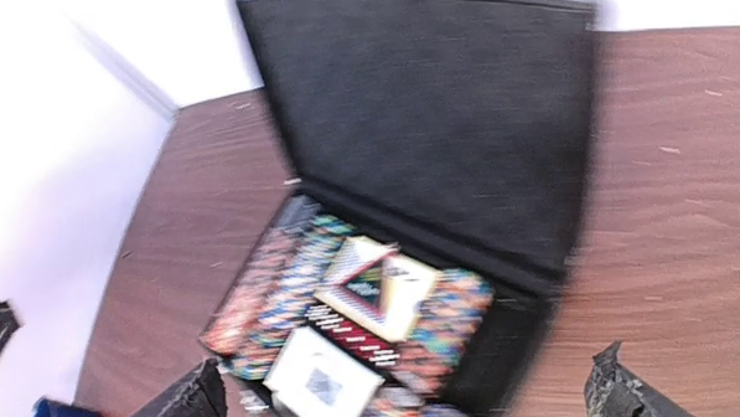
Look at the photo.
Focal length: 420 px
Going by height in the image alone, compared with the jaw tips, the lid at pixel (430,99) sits higher.
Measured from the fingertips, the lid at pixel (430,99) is 20 cm away.
